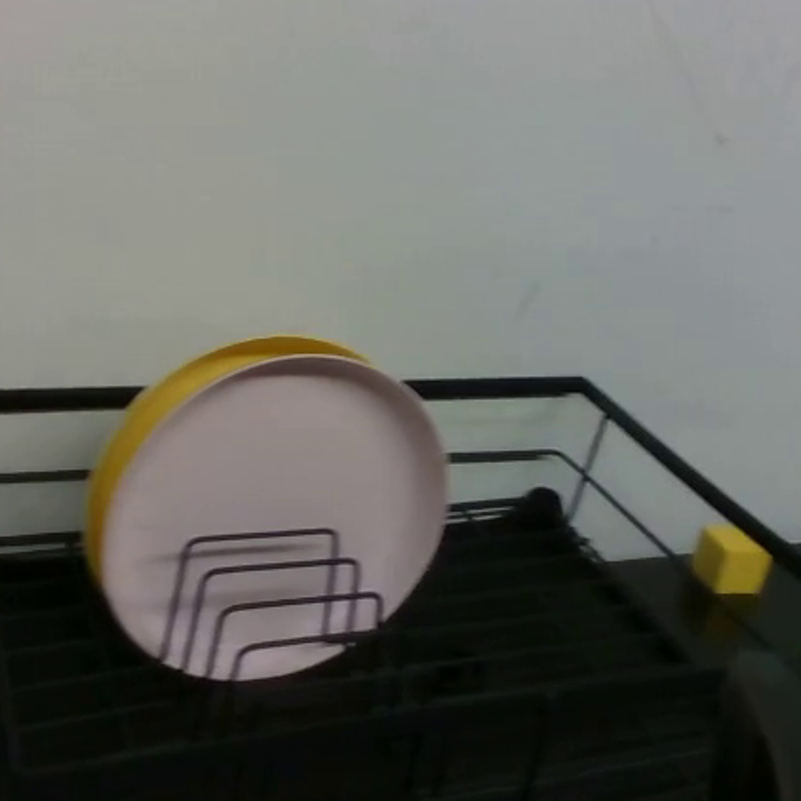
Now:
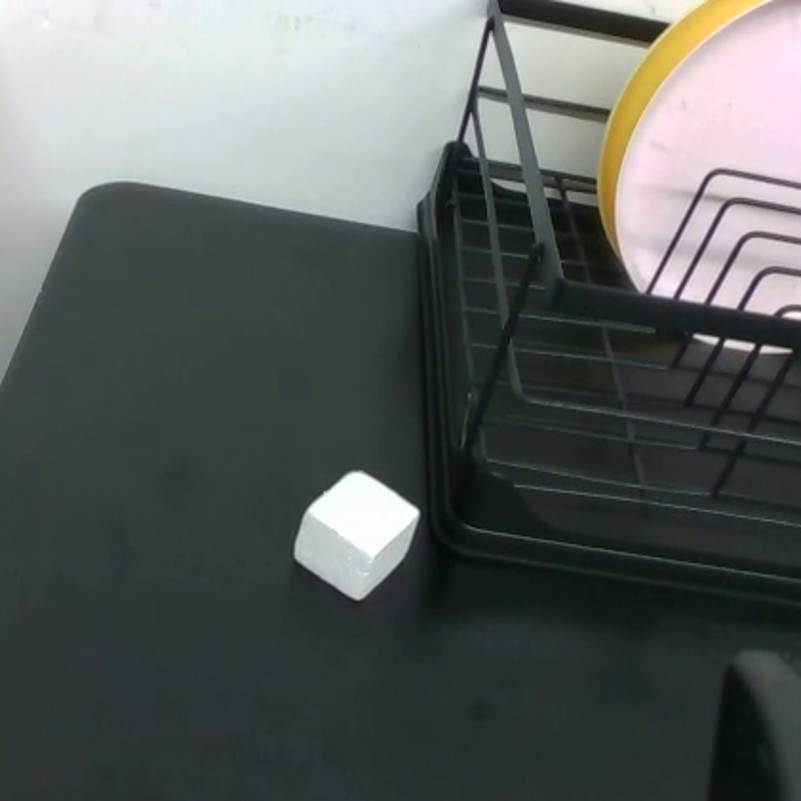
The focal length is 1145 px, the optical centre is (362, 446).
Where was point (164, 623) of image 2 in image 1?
out of view
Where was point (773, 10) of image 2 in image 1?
[217, 391]
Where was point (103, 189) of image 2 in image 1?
out of view
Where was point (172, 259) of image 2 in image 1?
out of view
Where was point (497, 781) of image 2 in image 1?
out of view
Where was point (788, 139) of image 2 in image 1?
[256, 493]
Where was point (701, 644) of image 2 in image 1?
out of view
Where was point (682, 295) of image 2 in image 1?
[199, 645]
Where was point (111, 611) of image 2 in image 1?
out of view
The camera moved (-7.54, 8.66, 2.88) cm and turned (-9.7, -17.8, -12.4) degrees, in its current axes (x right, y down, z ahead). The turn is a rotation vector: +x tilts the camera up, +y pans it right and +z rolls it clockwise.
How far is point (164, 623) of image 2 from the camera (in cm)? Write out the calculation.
Same point in image 1: out of view, so can't triangulate
Estimated depth ≈ 43.5 cm
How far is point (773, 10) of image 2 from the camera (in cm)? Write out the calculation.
Same point in image 1: (217, 391)
Lens distortion: small
Without the rotation = (217, 391) rotated by (9.7, 17.8, 12.4) degrees = (612, 200)
Shift in y = 200 − 10 = 190 px
Pixels from centre = 200 − 446 = -246 px
Depth = (focal length × move down − pixels from centre × move ahead) / shift = (1145 × 8.66 − (-246) × 2.88) / 190 = (9915.7 − (-708.48)) / 190 = 10624.18 / 190 = 55.9 cm
